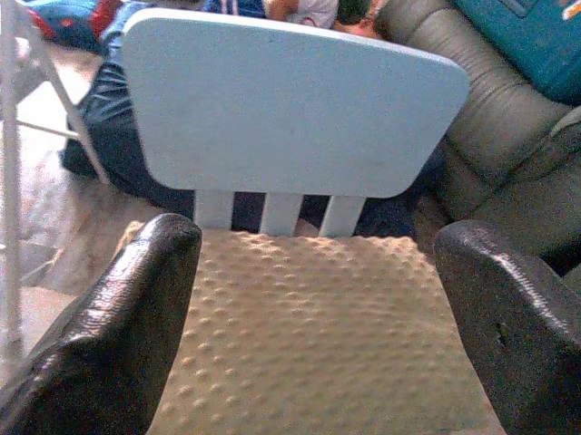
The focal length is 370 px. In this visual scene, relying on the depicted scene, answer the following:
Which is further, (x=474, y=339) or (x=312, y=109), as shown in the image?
(x=312, y=109)

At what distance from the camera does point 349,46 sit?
358 mm

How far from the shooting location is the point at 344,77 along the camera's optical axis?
0.377 meters

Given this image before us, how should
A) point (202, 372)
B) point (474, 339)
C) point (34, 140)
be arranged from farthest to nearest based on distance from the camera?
point (34, 140) → point (202, 372) → point (474, 339)

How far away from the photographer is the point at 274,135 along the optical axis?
0.404 metres

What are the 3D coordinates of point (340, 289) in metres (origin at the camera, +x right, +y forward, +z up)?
(0.055, 0.449, -0.084)

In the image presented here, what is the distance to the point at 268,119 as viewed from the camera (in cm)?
39.0

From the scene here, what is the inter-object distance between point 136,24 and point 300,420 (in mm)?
385

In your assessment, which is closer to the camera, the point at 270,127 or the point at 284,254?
the point at 270,127

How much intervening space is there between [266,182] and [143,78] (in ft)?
0.568

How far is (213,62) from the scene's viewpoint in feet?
1.121

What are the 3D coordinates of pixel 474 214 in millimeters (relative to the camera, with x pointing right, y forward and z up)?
(487, 1002, 17)

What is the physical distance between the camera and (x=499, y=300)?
0.072 metres

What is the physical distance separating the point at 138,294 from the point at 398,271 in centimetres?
46.1

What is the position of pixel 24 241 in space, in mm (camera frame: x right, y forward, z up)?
(-598, 809, -46)

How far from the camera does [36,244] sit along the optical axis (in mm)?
811

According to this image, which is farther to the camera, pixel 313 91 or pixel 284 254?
pixel 284 254

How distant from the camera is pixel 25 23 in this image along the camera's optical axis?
51.4 cm

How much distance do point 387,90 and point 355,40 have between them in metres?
0.065

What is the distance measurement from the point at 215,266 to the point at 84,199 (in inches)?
25.28

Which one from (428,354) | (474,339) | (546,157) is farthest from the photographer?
(546,157)

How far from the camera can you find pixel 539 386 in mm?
62

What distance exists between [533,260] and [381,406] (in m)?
0.359
